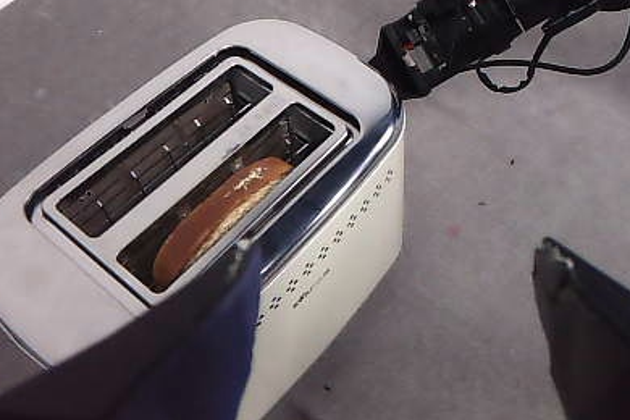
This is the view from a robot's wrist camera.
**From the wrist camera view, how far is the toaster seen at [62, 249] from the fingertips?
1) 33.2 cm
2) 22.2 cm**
1)

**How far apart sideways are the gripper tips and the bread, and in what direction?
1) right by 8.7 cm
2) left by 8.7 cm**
2)

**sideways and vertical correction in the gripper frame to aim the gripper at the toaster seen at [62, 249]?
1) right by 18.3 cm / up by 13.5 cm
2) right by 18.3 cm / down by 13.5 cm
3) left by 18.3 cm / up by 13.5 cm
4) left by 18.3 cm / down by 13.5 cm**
4)

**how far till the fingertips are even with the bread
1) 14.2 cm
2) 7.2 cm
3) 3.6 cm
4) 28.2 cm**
4)

